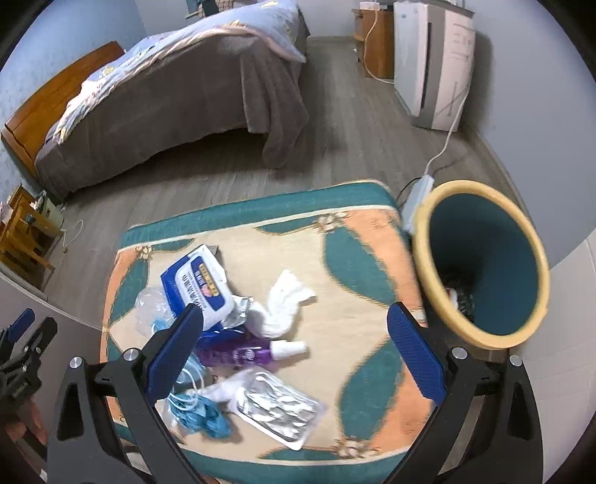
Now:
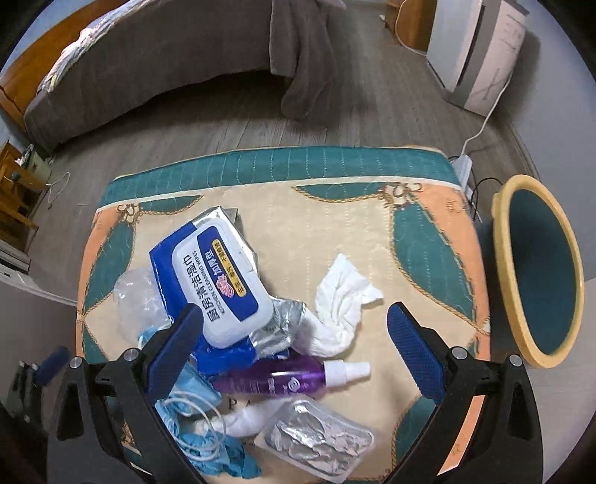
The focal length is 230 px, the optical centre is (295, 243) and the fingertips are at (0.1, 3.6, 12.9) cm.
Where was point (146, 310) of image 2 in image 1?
[157, 311]
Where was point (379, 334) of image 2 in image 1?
[315, 323]
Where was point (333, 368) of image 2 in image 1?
[278, 346]
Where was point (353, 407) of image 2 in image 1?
[299, 379]
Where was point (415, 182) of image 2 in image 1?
[343, 211]
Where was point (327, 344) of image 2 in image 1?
[273, 328]
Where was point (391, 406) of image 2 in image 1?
[330, 379]
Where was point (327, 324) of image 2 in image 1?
[274, 315]
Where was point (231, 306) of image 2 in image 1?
[210, 302]
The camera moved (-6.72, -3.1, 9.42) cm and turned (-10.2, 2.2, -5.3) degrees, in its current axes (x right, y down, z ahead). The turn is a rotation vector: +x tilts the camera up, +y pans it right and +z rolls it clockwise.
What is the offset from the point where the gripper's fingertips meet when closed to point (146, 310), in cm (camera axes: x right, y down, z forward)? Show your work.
Same point in image 1: (157, 311)
Lens distortion: noticeable, but triangulation still works here
With the camera's turn undone = (157, 311) rotated by (10.2, -2.2, 5.3) degrees = (145, 256)
Disparity in y = 256 - 310 = -54 px
Pixels from centre = 256 - 243 = 13 px
Depth = (focal length × move down - pixels from centre × move ahead) / disparity = (230 × (-3.1) - 13 × 9.42) / (-54) = (-713 - 122.46) / (-54) = -835.46 / (-54) = 15.5 cm
Right of the camera ≈ -12.4 cm
Down from the camera ≈ 5.6 cm
From the fingertips = (right, down, depth) - fingertips = (-12.4, 5.6, 15.5) - (0.1, 3.6, 12.9) = (-12.5, 2.0, 2.6) cm
Would closing now pinch that exact spot? no
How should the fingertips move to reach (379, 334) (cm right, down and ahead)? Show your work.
Same point in image 1: (315, 323)
Lens distortion: too large to triangulate
Estimated depth ≈ 17.9 cm
Right of the camera ≈ 7.3 cm
Down from the camera ≈ 7.9 cm
From the fingertips = (right, down, depth) - fingertips = (7.3, 7.9, 17.9) - (0.1, 3.6, 12.9) = (7.2, 4.3, 5.0) cm
Would closing now pinch that exact spot? no
